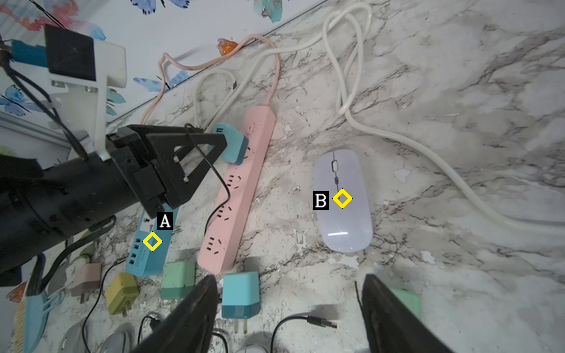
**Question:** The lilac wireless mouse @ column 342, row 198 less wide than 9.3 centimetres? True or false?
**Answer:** True.

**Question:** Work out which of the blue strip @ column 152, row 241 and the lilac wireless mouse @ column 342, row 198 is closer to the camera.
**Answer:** The lilac wireless mouse.

